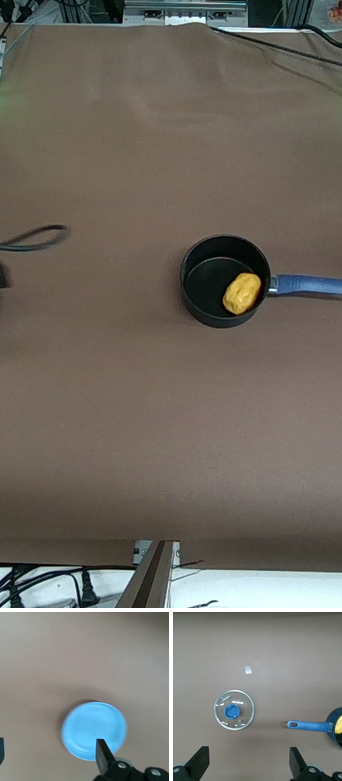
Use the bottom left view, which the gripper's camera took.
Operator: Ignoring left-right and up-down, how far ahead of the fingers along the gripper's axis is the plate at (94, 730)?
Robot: about 0.324 m
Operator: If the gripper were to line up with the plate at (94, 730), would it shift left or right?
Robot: right
